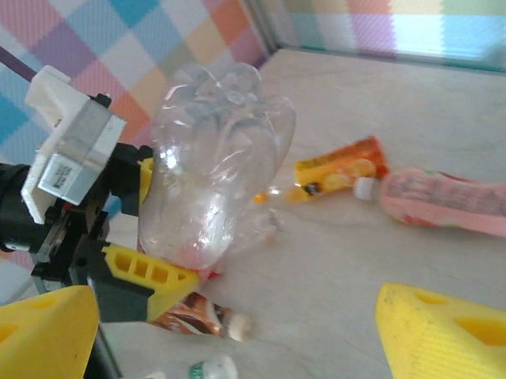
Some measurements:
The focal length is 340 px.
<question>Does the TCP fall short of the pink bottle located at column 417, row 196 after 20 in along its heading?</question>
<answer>Nope</answer>
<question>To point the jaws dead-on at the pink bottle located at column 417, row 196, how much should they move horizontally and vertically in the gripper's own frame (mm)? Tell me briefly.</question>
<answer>It's 213 mm to the right and 117 mm down.</answer>
